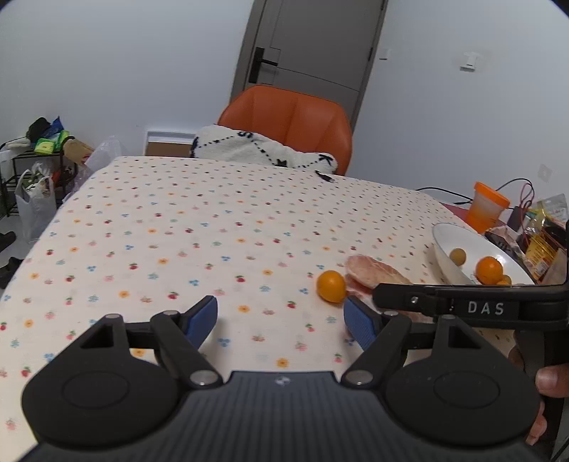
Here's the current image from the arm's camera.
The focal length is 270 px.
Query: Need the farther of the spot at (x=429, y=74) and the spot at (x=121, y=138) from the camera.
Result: The spot at (x=121, y=138).
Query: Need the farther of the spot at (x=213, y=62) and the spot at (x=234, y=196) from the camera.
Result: The spot at (x=213, y=62).
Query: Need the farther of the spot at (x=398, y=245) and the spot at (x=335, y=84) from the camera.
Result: The spot at (x=335, y=84).
